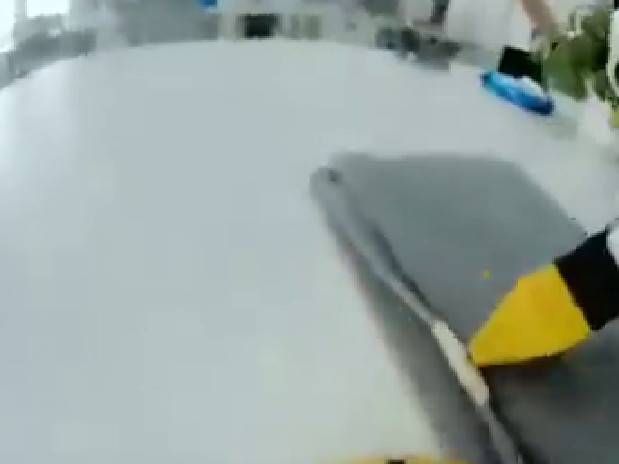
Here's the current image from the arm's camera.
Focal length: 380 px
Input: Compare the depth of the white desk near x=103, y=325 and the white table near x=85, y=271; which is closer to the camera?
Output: The white desk.
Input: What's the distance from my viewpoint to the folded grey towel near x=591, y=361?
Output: The camera is 5.8 inches from the folded grey towel near x=591, y=361.
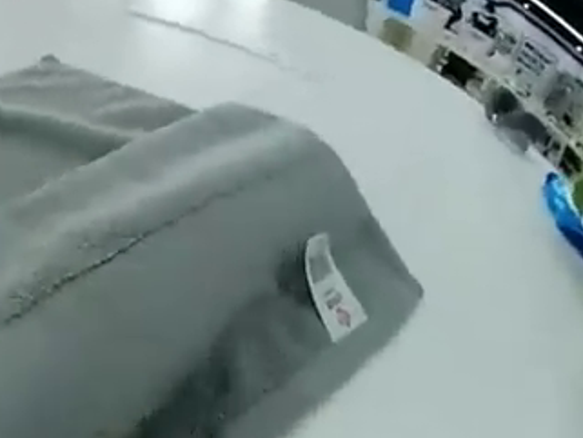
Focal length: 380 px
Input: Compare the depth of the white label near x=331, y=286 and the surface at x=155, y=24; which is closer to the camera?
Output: The white label near x=331, y=286.
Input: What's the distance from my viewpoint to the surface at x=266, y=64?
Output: The camera is 16.6 inches from the surface at x=266, y=64.
